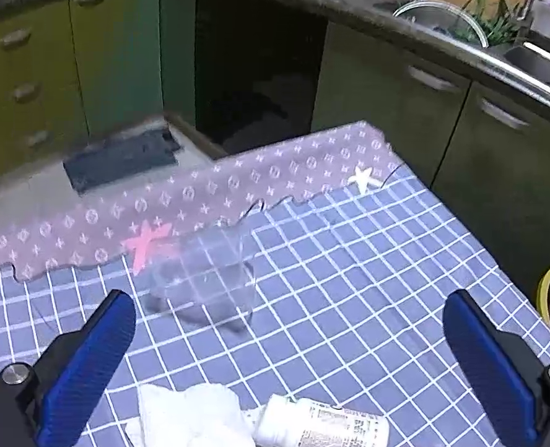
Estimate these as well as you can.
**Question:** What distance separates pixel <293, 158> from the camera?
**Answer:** 451 millimeters

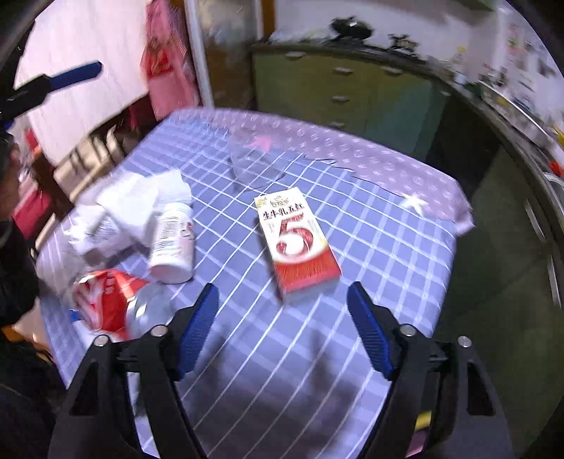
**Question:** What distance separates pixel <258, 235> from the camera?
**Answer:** 240 millimeters

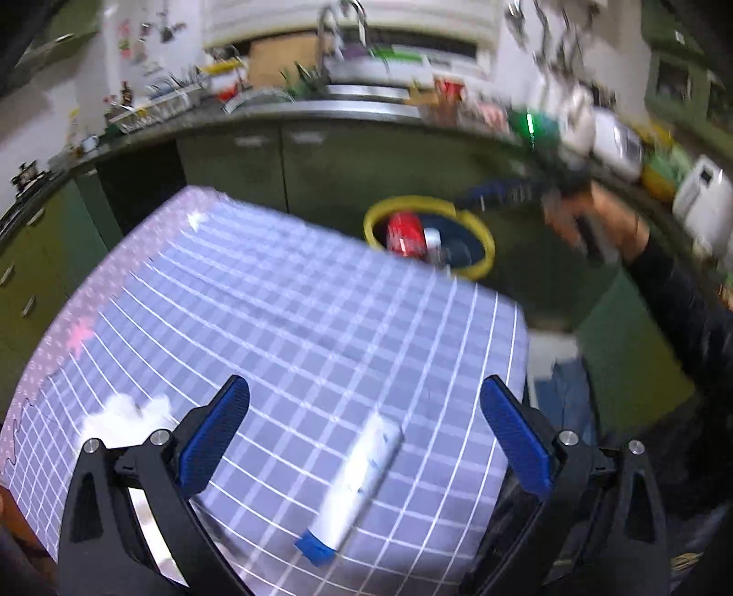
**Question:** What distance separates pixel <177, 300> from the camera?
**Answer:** 292 millimeters

